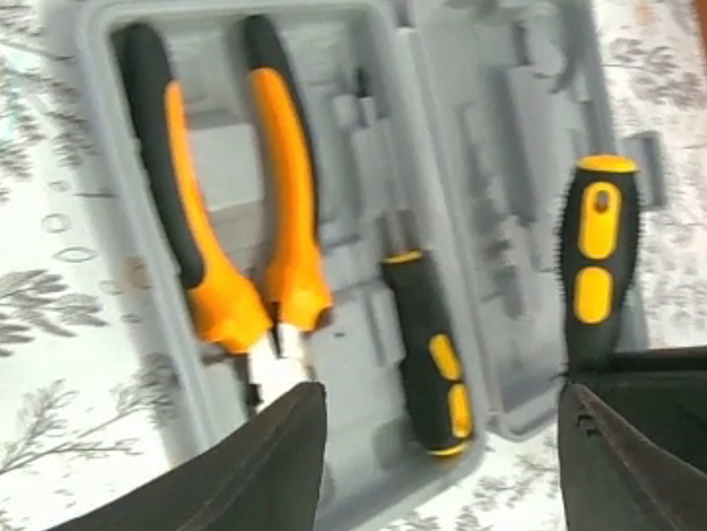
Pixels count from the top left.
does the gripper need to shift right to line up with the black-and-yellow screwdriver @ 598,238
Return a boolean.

True

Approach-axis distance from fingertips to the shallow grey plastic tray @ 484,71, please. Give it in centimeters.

22.7 centimeters from the fingertips.

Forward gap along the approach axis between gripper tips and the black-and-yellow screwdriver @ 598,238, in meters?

Still 0.081 meters.

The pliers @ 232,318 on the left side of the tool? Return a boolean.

True

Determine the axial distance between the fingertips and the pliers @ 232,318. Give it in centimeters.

Something like 7.6 centimeters.

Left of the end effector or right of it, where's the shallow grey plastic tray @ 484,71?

Hmm, right.

